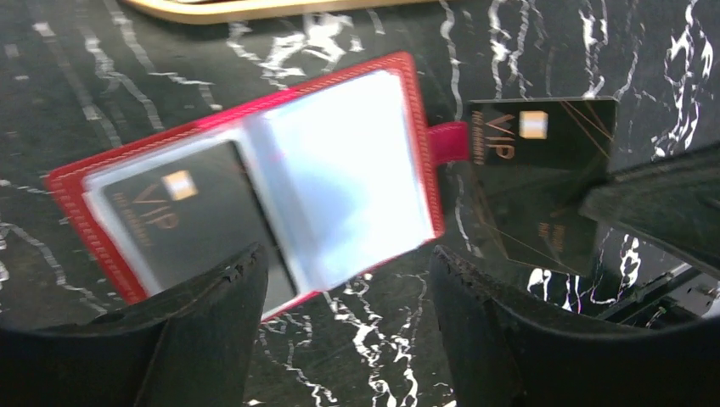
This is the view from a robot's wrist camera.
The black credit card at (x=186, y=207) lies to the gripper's left.
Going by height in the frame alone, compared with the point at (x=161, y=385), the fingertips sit higher.
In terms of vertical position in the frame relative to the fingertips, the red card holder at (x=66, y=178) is further up.
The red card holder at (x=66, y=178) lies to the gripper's left.
